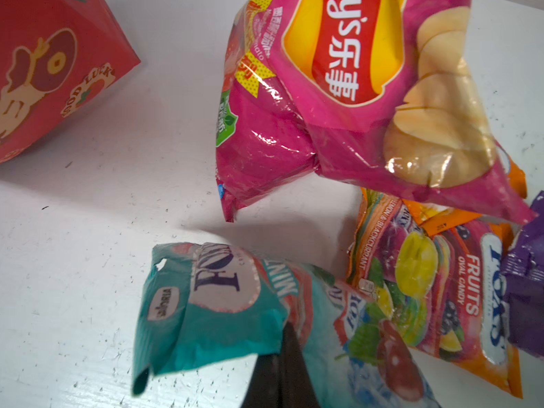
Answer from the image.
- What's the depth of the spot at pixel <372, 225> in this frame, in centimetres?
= 20.2
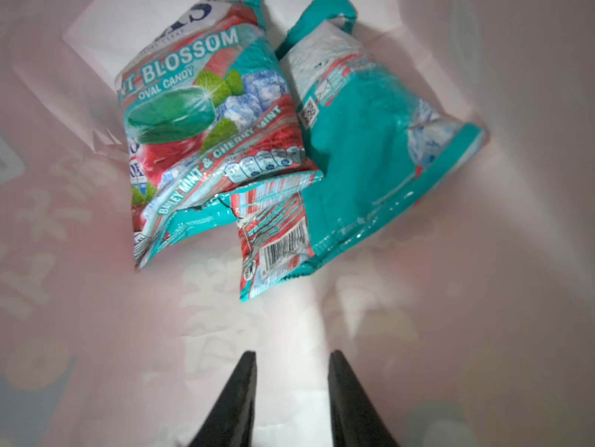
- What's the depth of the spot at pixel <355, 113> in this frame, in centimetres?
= 13.1
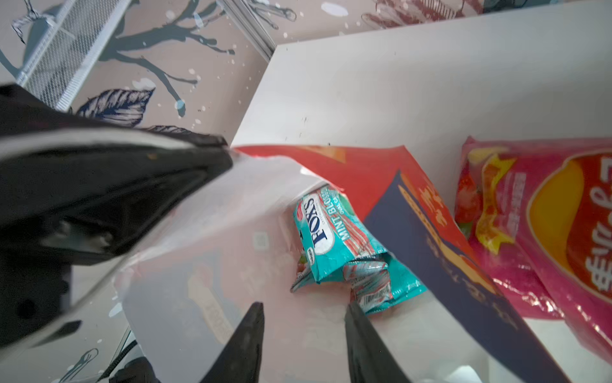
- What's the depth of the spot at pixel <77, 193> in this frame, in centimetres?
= 7.1
